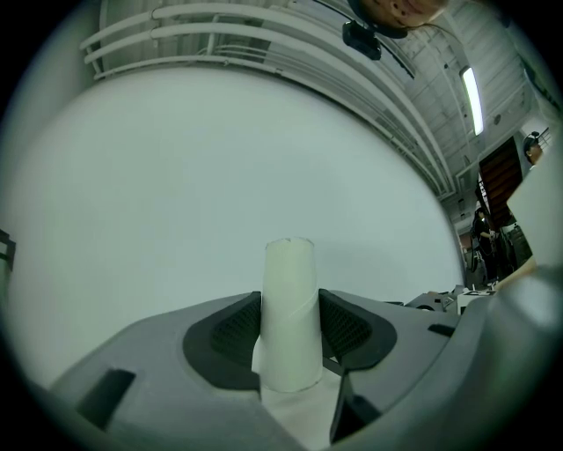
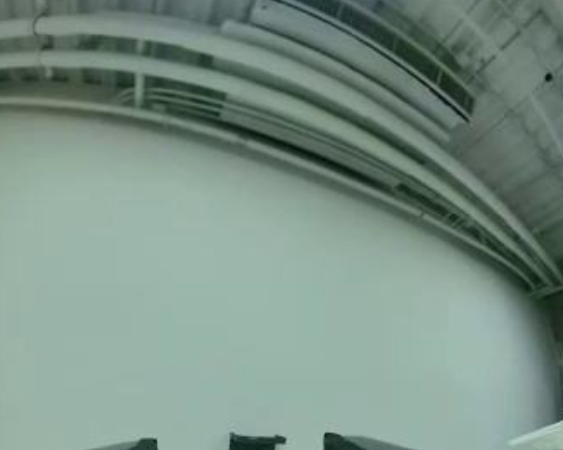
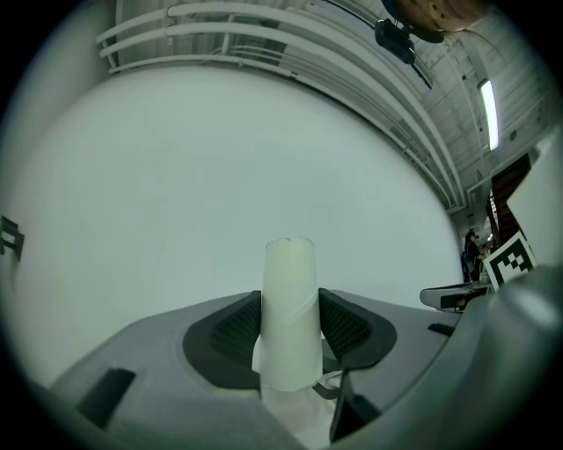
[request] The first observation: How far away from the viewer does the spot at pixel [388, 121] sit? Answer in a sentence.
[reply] The spot at pixel [388, 121] lies at roughly 101 centimeters from the camera.
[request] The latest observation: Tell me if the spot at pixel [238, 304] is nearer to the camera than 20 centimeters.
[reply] yes
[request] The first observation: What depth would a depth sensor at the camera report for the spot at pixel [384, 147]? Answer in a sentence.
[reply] In camera coordinates, the spot at pixel [384, 147] has a depth of 103 centimeters.
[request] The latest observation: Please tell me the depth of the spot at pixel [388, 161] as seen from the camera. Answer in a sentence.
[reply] The distance between the lens and the spot at pixel [388, 161] is 82 centimeters.
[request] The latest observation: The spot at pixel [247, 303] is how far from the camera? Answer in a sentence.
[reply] In camera coordinates, the spot at pixel [247, 303] has a depth of 8 centimeters.
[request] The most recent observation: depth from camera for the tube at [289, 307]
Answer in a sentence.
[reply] From where the picture was taken, the tube at [289, 307] is about 9 centimeters away.
